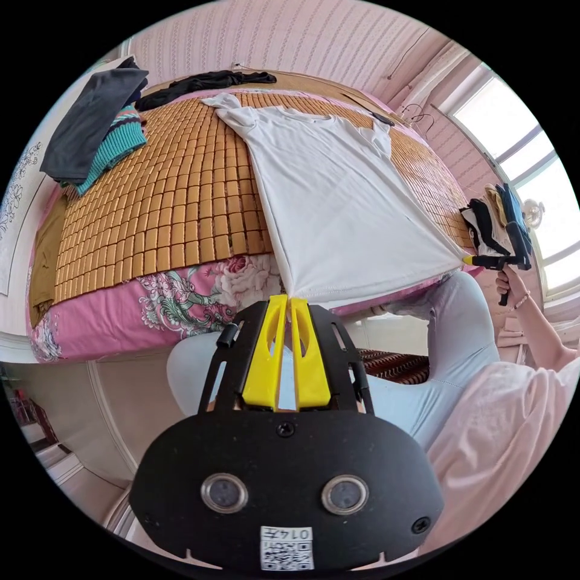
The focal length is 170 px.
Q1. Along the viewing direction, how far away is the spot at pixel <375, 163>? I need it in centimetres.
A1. It's 41.4 centimetres away.

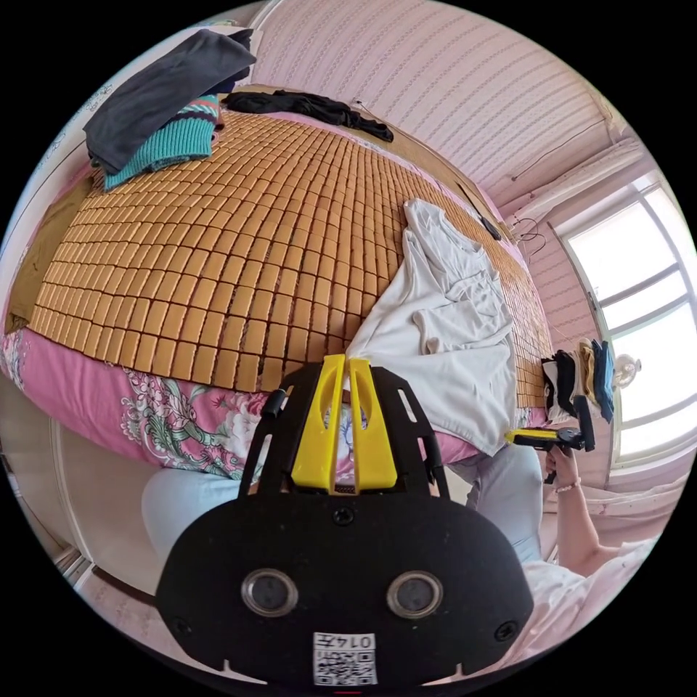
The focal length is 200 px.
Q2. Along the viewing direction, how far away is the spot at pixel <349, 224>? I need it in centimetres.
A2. It's 34.5 centimetres away.

